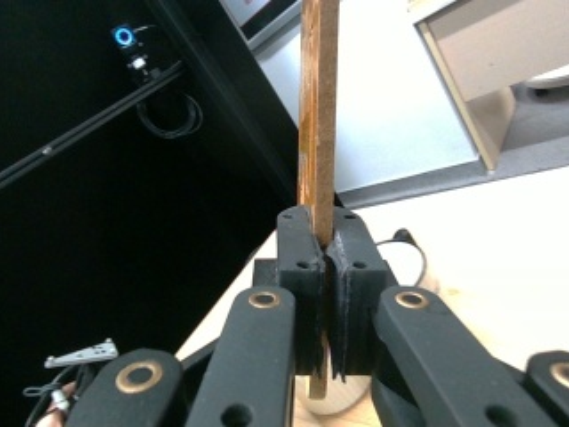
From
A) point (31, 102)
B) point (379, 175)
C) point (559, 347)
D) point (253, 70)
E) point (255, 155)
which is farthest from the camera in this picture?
point (379, 175)

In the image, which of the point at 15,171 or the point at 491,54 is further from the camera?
the point at 491,54

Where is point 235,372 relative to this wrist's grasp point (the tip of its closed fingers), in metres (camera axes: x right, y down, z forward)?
(-0.015, 0.016, -0.058)

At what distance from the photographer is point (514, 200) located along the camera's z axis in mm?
438

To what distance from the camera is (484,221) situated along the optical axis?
439 mm

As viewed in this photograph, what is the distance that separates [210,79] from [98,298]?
36.58 inches

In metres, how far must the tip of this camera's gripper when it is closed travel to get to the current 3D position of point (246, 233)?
1.701

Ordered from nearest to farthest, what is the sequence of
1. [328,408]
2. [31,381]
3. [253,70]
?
[328,408], [31,381], [253,70]

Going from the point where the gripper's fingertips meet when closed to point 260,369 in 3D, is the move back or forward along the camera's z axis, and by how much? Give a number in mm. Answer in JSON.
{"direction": "back", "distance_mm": 57}

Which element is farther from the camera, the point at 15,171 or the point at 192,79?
the point at 192,79

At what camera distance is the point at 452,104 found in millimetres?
1476

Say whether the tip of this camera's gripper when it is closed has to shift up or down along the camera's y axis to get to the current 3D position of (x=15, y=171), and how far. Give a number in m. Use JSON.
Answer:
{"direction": "up", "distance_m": 0.135}

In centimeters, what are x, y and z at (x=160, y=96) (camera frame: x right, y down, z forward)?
(-50.7, -47.8, 157.9)

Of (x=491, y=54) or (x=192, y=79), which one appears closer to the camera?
(x=491, y=54)

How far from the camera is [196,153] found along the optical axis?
65.31 inches

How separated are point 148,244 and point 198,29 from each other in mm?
871

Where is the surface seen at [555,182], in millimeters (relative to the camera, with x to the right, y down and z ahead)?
(299, -34, 423)

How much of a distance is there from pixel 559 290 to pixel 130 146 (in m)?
1.446

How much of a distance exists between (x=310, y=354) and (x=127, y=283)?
4.755ft

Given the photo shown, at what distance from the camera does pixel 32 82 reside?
1.260 meters

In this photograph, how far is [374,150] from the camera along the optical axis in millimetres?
1784

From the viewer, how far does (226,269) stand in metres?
1.713

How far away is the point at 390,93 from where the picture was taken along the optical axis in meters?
1.573

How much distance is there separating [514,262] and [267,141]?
1.415 m

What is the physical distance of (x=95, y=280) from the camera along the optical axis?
1319 mm

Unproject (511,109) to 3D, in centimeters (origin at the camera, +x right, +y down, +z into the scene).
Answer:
(106.2, -48.8, 180.1)

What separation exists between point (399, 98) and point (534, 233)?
1.301 meters
